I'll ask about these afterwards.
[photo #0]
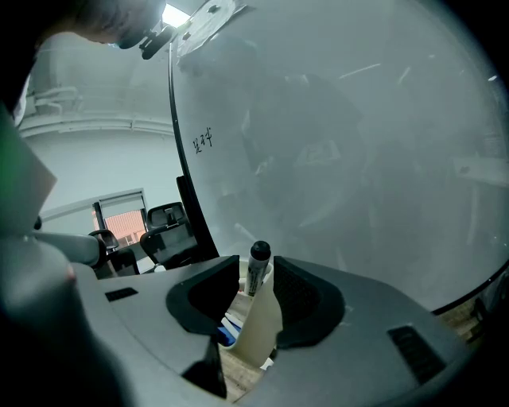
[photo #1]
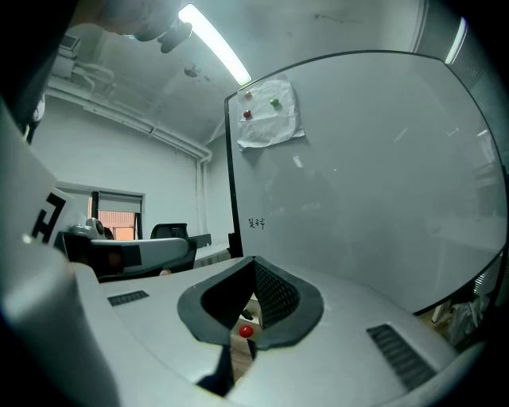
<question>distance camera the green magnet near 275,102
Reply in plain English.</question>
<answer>The z-distance from the camera to the green magnet near 275,102 is 0.314 metres.</answer>
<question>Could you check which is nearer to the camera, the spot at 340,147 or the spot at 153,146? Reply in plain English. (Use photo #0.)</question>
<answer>The nearer to the camera, of the spot at 340,147 and the spot at 153,146, is the spot at 340,147.</answer>
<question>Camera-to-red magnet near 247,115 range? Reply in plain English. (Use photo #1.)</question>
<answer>In camera coordinates, the red magnet near 247,115 has a depth of 0.365 metres.</answer>
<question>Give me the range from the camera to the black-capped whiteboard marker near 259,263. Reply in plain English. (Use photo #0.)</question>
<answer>Judging by eye, the black-capped whiteboard marker near 259,263 is 0.091 metres from the camera.</answer>
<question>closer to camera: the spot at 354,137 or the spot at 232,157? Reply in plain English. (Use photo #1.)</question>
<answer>Of the spot at 354,137 and the spot at 232,157, the camera is closer to the spot at 354,137.</answer>
